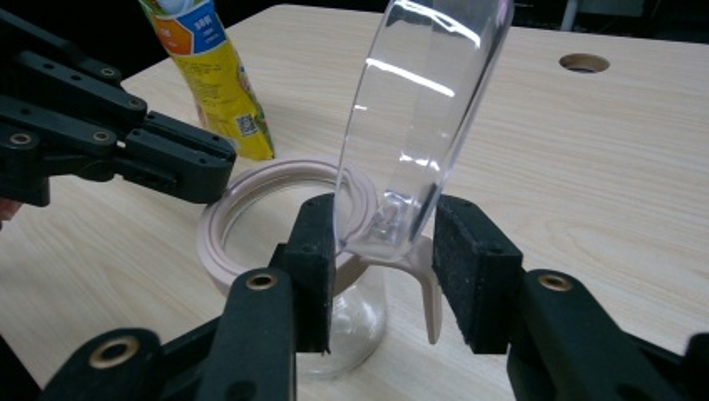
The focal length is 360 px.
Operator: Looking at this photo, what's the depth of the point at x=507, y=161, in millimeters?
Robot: 303
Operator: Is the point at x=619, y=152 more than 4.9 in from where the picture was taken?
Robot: yes
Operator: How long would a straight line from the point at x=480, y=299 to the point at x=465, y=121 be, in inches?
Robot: 1.5
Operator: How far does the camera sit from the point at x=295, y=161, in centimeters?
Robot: 18.6
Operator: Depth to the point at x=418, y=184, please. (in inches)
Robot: 3.3
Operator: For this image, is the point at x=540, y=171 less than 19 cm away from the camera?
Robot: no
